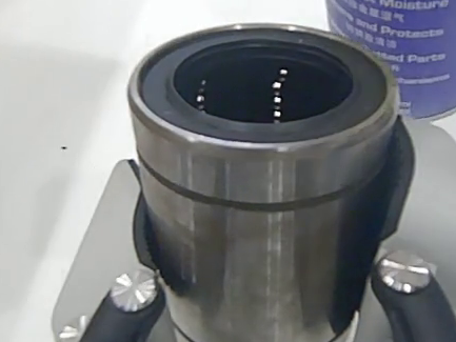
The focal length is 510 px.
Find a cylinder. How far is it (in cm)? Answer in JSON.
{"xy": [261, 133], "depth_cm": 8.6}
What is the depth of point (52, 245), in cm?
21.4
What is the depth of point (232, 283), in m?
0.10
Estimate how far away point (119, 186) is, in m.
0.11
